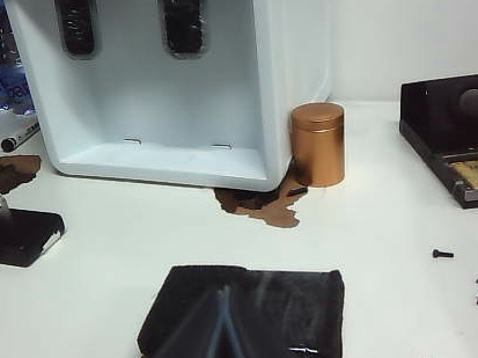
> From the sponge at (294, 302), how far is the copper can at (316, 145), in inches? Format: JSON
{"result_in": 7.8}
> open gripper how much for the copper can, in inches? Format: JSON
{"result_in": 1.8}
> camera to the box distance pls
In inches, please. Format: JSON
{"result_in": 16.7}
